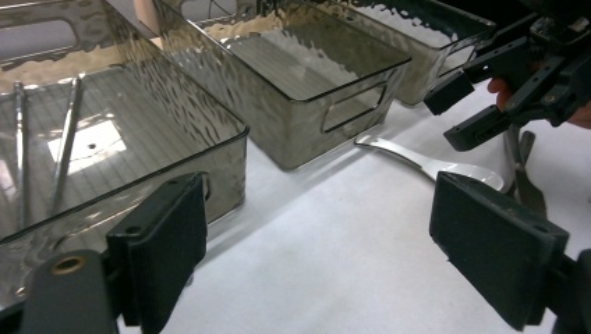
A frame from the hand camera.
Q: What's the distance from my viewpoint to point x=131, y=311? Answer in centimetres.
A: About 6.6 cm.
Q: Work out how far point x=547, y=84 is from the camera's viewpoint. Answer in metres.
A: About 0.208 m.
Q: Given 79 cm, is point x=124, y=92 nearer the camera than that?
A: Yes.
